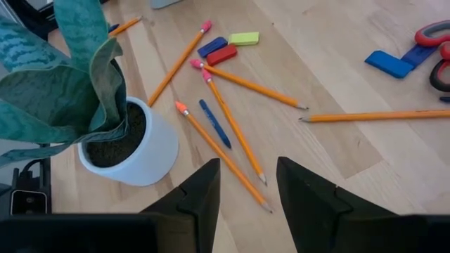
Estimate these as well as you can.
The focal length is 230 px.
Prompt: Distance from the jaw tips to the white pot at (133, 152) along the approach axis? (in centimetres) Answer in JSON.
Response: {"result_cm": 13.1}

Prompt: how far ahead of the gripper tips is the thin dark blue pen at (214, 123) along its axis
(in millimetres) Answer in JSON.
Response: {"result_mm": 197}

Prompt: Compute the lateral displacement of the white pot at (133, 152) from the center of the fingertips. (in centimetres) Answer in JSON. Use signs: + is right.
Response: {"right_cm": -11.3}

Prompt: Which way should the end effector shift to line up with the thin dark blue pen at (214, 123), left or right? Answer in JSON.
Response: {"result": "left"}

